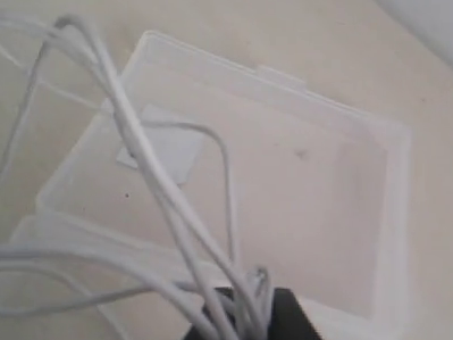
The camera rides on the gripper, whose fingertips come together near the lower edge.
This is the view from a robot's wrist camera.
Question: The case located at [341, 208]: still ahead of the fingertips after they advance 5 cm in the direction they face? Return a boolean.
Answer: true

Question: What lateral offset separates the case located at [341, 208] from the gripper's fingertips? Tell me briefly.
Answer: Should be 3.4 cm right.

